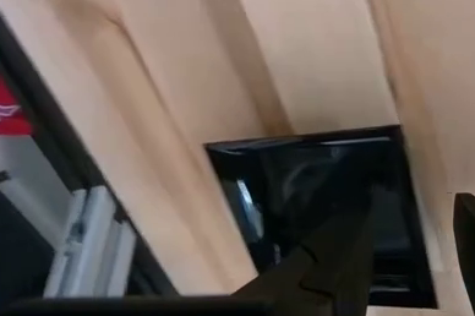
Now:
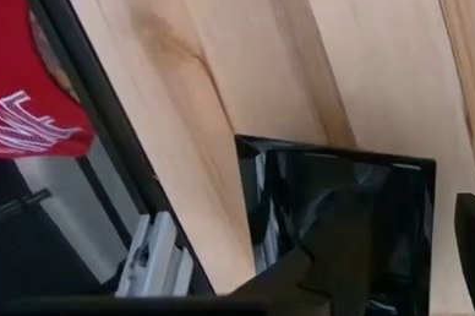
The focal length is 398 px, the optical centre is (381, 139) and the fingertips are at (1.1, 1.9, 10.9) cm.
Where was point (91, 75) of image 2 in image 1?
[2, 41]
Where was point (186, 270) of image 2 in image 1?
[127, 243]
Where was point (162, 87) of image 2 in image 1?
[78, 51]
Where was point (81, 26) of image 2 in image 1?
out of view
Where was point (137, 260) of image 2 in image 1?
[74, 235]
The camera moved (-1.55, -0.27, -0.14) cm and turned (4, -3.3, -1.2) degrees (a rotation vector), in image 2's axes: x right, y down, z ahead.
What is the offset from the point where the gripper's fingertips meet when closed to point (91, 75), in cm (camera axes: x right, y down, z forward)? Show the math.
Match in image 1: (2, 41)
Lens distortion: small
Corrected for the turn = (2, 41) rotated by (-4, 3.3, 1.2) degrees = (50, 67)
Disparity in x = 50 - 91 = -41 px
Pixels from centre = 50 - 381 = -331 px
Depth = (focal length × move right - pixels from centre × move ahead) / disparity = (398 × (-1.55) - (-331) × (-0.14)) / (-41) = (-616.9 - 46.34) / (-41) = -663.24 / (-41) = 16.2 cm
Right of the camera ≈ -12.0 cm
Down from the camera ≈ -2.6 cm
From the fingertips = (right, down, depth) - fingertips = (-12.0, -2.6, 16.2) - (1.1, 1.9, 10.9) = (-13.1, -4.5, 5.3) cm
Would the fingertips close on that exact spot? no
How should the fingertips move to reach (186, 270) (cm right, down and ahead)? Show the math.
Match in image 1: (127, 243)
Lens distortion: small
Corrected for the turn = (127, 243) rotated by (-4, 3.3, 1.2) degrees = (151, 264)
Disparity in x = 151 - 186 = -35 px
Pixels from centre = 151 - 381 = -230 px
Depth = (focal length × move right - pixels from centre × move ahead) / disparity = (398 × (-1.55) - (-230) × (-0.14)) / (-35) = (-616.9 - 32.2) / (-35) = -649.1 / (-35) = 18.5 cm
Right of the camera ≈ -9.2 cm
Down from the camera ≈ 6.2 cm
From the fingertips = (right, down, depth) - fingertips = (-9.2, 6.2, 18.5) - (1.1, 1.9, 10.9) = (-10.3, 4.3, 7.6) cm
Would the fingertips close on that exact spot? no
